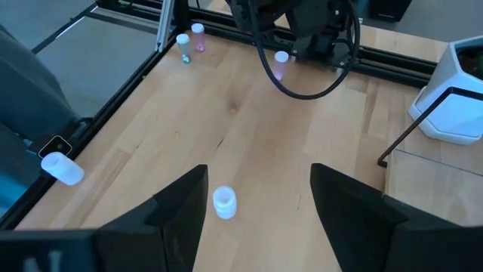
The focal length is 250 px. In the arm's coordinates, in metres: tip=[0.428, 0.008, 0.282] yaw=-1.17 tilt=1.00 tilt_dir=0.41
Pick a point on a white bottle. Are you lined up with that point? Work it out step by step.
White bottle: pixel (57, 165)
Spot straight below the gripper: (249, 269)
Offset right in the picture ≈ -0.295 m
Offset up in the picture ≈ 0.130 m
Picture right, in the arm's axes = (cos(yaw), sin(yaw)) = (cos(-1.17), sin(-1.17)) = (0.390, -0.921)
Picture up, in the arm's axes = (-sin(yaw), cos(yaw)) = (0.921, 0.390)
Move = offset right × picture right + offset up × picture up = -0.295 × (0.390, -0.921) + 0.130 × (0.921, 0.390) = (0.005, 0.322) m
Goal = tip + move = (0.428, 0.008) + (0.005, 0.322) = (0.433, 0.330) m
Length of the move = √(0.005² + 0.322²) = 0.322 m
Lined up (within 0.02 m)? 0.322 ≥ 0.02, so no
